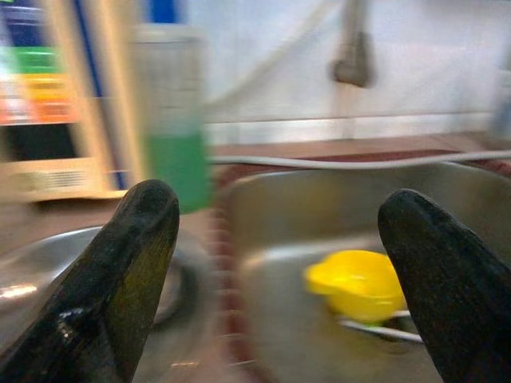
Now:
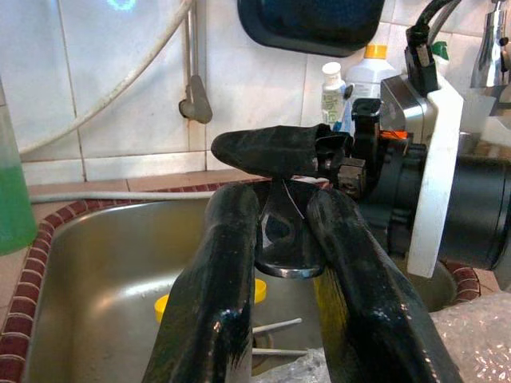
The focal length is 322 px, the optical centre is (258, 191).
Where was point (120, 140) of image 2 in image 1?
[270, 105]
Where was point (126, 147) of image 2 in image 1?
[275, 112]
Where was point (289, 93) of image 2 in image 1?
[455, 52]
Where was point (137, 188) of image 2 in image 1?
[286, 155]
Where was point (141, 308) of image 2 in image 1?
[286, 272]
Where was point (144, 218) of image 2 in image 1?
[294, 185]
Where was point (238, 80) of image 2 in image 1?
[398, 38]
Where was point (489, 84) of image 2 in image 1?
out of view
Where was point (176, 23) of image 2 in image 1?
out of view
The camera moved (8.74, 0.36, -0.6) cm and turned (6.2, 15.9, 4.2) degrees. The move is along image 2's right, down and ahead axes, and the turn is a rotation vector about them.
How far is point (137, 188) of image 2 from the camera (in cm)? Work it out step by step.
Same point in image 1: (286, 155)
Lens distortion: small
Corrected for the turn = (286, 155) rotated by (-6.2, -15.9, -4.2) degrees = (194, 191)
Disparity in x = 194 - 137 = 57 px
Pixels from centre = 194 - 258 = -64 px
Depth = (focal length × move right - pixels from centre × move ahead) / disparity = (322 × 8.74 - (-64) × (-0.6)) / 57 = (2814.28 - 38.4) / 57 = 2775.88 / 57 = 48.7 cm
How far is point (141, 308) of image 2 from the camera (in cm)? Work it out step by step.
Same point in image 1: (286, 272)
Lens distortion: small
Corrected for the turn = (286, 272) rotated by (-6.2, -15.9, -4.2) degrees = (203, 313)
Disparity in x = 203 - 141 = 62 px
Pixels from centre = 203 - 258 = -55 px
Depth = (focal length × move right - pixels from centre × move ahead) / disparity = (322 × 8.74 - (-55) × (-0.6)) / 62 = (2814.28 - 33) / 62 = 2781.28 / 62 = 44.9 cm
